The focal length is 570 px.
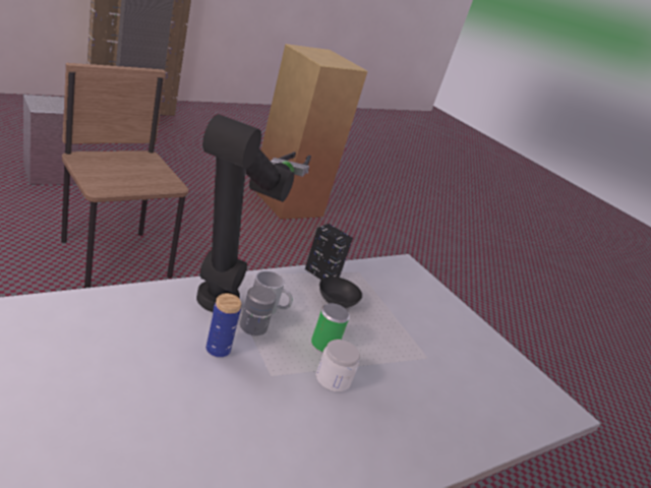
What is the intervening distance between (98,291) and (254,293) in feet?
1.326

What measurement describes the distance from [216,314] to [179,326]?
6.50 inches

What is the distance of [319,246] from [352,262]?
21.5 centimetres

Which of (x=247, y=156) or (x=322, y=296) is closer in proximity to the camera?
(x=247, y=156)

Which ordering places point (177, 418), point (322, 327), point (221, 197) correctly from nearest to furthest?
point (177, 418) < point (221, 197) < point (322, 327)

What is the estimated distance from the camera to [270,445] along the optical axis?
1151 millimetres

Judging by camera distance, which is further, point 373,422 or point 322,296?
point 322,296

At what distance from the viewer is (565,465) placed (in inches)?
89.86

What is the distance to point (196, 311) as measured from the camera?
1449mm

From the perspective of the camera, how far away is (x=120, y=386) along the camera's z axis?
3.833ft

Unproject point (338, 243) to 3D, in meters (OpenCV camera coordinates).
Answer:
(0.037, -0.001, 1.666)

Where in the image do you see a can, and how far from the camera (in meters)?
(257, 310), 1.387 meters

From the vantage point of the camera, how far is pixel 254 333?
1.423m

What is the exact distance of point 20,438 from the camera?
39.37 inches

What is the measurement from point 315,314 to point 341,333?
0.170m

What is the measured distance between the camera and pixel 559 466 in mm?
2269

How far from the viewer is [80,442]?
1.029 meters

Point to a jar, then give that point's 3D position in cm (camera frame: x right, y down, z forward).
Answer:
(338, 365), at (2.9, 27.8, 130.2)

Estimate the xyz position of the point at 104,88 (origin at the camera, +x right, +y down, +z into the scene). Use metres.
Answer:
(-0.937, -0.658, 2.342)
